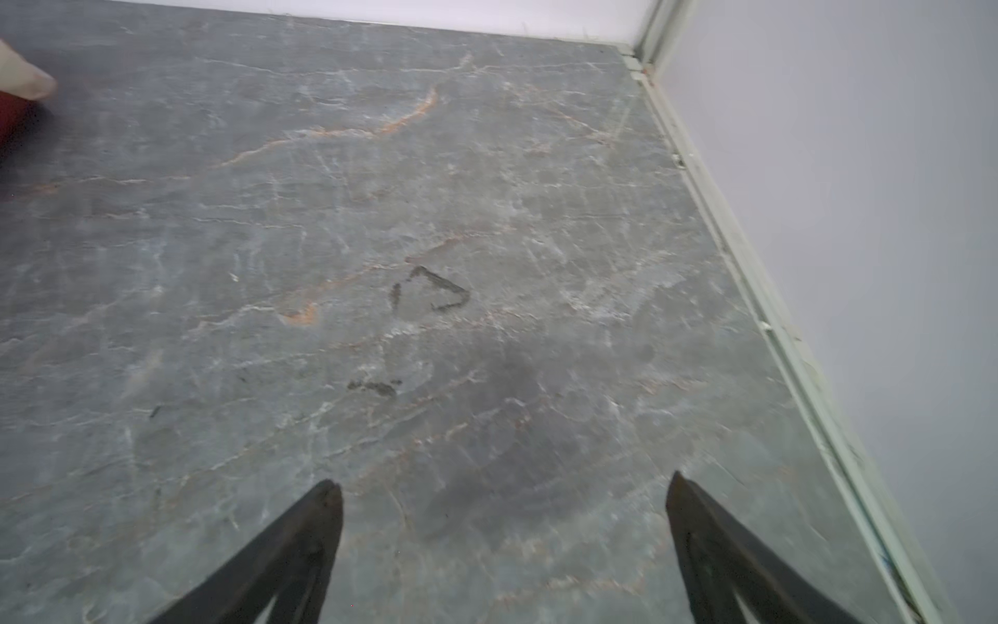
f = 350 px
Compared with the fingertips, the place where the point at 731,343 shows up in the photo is higher.
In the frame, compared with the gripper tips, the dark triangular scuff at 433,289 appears higher.
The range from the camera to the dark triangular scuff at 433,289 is 22.7 cm.
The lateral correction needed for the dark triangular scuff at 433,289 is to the left.
